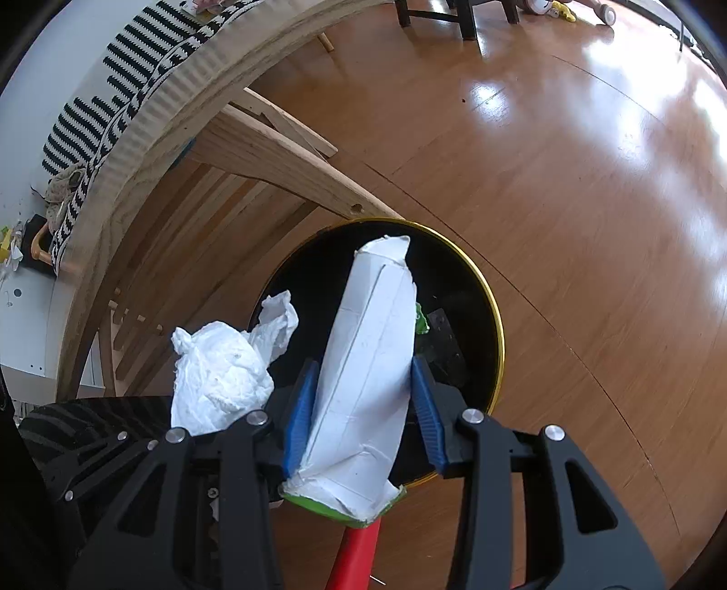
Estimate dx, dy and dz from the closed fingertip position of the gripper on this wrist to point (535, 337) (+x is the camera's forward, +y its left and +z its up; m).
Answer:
(0.298, -0.301, -0.033)

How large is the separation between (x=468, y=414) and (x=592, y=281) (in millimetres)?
524

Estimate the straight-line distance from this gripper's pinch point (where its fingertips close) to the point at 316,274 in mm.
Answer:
222

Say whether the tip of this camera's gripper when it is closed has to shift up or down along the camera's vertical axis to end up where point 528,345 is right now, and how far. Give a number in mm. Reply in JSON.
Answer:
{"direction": "down", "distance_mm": 47}

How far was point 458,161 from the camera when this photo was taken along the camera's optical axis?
563mm

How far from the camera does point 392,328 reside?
117mm

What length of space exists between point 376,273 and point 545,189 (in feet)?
1.847

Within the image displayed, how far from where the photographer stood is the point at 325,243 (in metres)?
0.304

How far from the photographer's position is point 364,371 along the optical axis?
10.6cm

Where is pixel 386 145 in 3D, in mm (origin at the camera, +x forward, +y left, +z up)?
(647, -58, 397)

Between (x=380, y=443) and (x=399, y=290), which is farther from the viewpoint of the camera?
(x=399, y=290)

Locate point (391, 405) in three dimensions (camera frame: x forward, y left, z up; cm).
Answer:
(10.7, -1.1, -4.3)

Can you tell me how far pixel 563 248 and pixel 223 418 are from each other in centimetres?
57.8

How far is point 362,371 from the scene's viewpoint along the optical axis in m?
0.106

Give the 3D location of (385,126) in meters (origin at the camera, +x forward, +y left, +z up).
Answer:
(0.667, -0.058, 0.472)

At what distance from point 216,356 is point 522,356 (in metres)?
0.471

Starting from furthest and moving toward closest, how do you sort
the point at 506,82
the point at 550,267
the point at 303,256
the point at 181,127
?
the point at 506,82 → the point at 550,267 → the point at 303,256 → the point at 181,127

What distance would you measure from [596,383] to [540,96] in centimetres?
75.1

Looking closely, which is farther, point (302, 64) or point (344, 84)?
point (302, 64)

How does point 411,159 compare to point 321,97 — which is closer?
point 411,159

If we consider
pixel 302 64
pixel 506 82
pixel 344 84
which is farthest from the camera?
pixel 302 64

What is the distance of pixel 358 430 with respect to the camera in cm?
9.9

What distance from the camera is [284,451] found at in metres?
0.067

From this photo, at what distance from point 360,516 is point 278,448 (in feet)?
0.169

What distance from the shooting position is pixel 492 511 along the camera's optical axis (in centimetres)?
4.1

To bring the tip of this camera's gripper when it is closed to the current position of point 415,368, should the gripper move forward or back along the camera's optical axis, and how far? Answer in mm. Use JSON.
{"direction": "back", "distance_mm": 20}

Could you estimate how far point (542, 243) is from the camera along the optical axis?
45.7 centimetres
